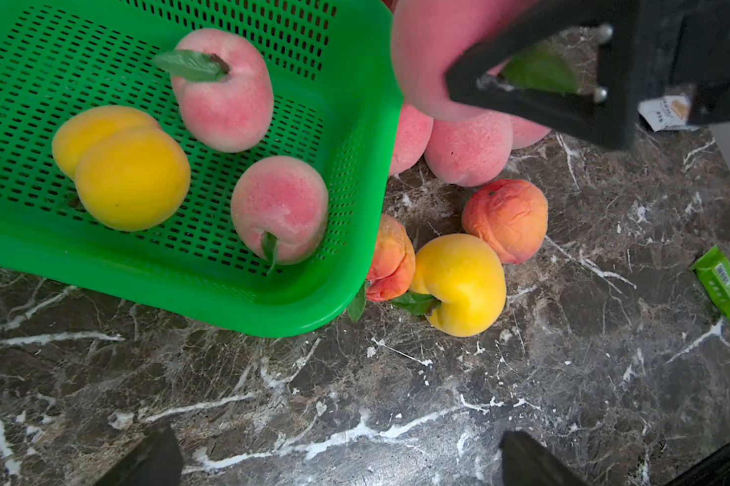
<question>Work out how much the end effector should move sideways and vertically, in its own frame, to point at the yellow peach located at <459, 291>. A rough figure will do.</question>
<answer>10 cm to the right, 5 cm down</answer>
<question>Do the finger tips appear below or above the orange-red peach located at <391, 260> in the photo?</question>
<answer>Below</answer>
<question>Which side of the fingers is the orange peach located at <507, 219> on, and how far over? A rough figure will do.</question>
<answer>15 cm to the right</answer>
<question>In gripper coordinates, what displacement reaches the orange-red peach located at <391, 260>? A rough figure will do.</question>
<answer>4 cm to the right, 3 cm down, 17 cm forward</answer>
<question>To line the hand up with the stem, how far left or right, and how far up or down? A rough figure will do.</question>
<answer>8 cm to the left, 10 cm up</answer>
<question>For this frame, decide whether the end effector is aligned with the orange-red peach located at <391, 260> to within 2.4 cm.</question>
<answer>No</answer>
